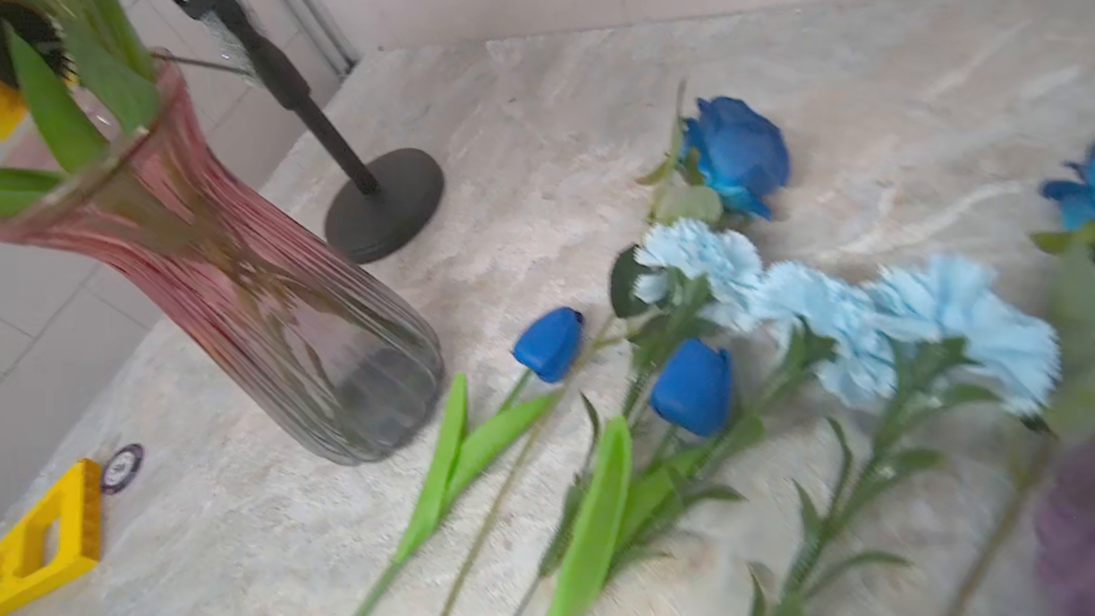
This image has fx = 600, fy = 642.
(1) What is the direct line distance between the green leaf near (587, 560) and the small black stand near (385, 207)? I need it in centimetres. Round it.
Solution: 36 cm
(2) Quick check: width of the bloom near (742, 162)? I need it in centimetres. Round it.
Solution: 6 cm
(3) Estimate the distance between the camera and the green leaf near (587, 560). I need it in centimetres. Round it.
Solution: 27 cm
